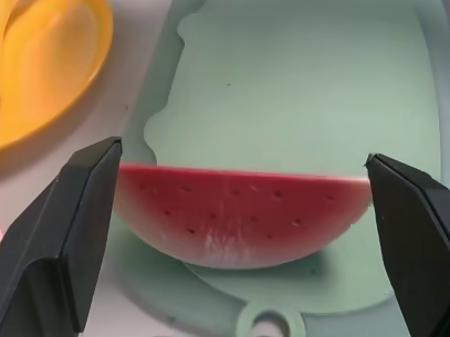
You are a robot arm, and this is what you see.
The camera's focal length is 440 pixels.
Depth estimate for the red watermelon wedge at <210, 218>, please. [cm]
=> 18.4cm
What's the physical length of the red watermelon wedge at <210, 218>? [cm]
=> 9.7cm
